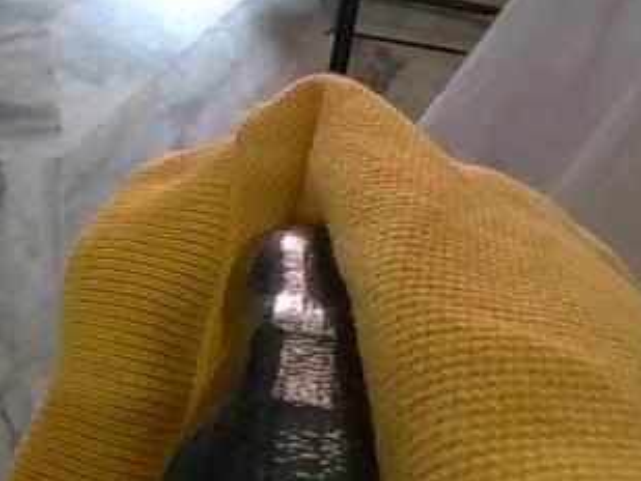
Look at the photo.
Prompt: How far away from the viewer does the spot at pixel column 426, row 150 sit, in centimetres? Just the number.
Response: 9.3

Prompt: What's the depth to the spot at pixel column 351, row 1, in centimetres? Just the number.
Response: 78.2

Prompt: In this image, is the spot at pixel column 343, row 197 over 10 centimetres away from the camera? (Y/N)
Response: N

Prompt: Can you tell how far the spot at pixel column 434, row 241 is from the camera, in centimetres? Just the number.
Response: 7.3

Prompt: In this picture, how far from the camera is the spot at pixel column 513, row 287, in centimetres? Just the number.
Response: 6.9

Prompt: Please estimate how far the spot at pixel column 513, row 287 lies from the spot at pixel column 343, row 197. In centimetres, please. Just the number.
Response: 2.2

